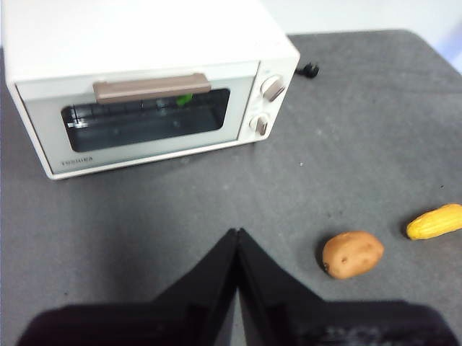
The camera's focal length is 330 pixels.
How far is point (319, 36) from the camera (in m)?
0.909
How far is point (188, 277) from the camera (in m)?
0.090
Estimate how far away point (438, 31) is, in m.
1.085
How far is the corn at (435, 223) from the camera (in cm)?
54.1
